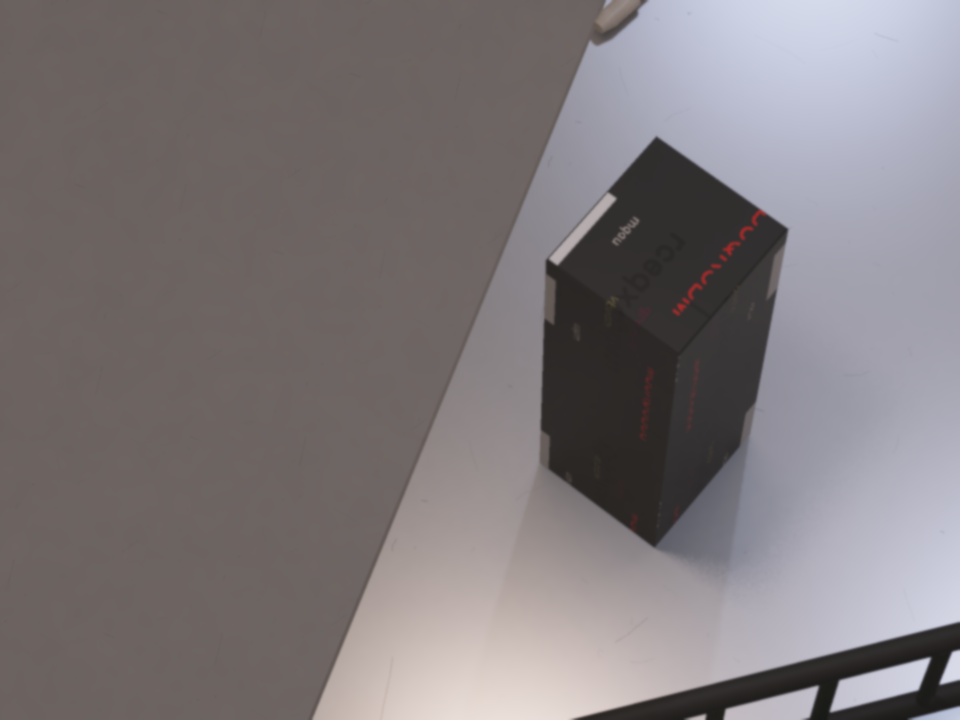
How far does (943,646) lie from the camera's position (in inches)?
48.91

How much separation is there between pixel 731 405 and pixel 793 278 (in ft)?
0.400

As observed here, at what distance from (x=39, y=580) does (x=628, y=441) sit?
1.009m

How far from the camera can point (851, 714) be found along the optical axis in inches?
51.74

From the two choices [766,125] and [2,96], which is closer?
[766,125]

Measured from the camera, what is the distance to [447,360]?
2.278 m

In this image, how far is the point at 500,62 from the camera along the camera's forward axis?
2.378 meters

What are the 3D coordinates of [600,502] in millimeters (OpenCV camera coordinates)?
(52, 61, 1360)

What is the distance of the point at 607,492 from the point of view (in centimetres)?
134.4

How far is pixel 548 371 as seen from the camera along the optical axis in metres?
1.280

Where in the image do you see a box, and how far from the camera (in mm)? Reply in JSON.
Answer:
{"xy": [656, 338], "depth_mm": 1177}

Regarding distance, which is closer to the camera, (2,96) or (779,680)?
(779,680)

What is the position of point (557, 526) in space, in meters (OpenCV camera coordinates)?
(0.033, 0.072, 1.363)

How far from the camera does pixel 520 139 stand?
235.2 centimetres

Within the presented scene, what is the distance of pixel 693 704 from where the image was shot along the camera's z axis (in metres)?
1.232

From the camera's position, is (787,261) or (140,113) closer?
(787,261)

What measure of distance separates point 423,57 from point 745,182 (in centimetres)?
97.5

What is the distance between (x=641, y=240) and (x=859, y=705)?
24.7 centimetres
